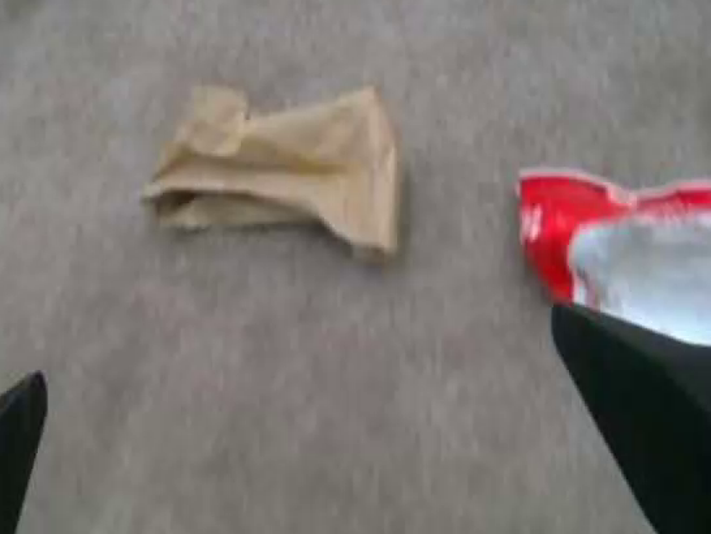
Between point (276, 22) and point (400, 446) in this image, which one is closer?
point (400, 446)

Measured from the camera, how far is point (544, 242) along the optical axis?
358 mm

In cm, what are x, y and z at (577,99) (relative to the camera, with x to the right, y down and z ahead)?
(14.5, -8.4, 45.0)

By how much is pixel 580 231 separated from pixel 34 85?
19.23 inches

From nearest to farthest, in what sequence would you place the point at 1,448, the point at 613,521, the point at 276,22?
1. the point at 1,448
2. the point at 613,521
3. the point at 276,22

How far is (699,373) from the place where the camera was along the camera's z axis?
0.103 metres

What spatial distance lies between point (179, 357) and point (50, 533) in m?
0.107

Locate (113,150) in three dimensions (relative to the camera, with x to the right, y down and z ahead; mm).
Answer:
(-200, -73, 503)

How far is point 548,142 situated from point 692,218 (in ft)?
0.367

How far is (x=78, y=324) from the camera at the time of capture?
41.8 cm

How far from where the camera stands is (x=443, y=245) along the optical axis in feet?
1.336

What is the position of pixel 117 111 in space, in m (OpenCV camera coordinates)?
(-0.206, -0.101, 0.527)

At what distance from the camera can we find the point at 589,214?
1.175ft

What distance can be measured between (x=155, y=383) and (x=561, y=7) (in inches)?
14.08

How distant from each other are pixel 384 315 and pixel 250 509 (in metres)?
0.115

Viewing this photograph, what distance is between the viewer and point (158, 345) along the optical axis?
40.0cm

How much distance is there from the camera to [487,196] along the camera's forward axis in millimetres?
420

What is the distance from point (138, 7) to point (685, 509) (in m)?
0.605

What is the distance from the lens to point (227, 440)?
1.185 feet

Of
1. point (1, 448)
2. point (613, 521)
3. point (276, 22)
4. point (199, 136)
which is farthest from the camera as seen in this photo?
point (276, 22)

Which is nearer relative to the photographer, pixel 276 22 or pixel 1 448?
pixel 1 448

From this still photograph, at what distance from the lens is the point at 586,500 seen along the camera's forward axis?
0.322 meters
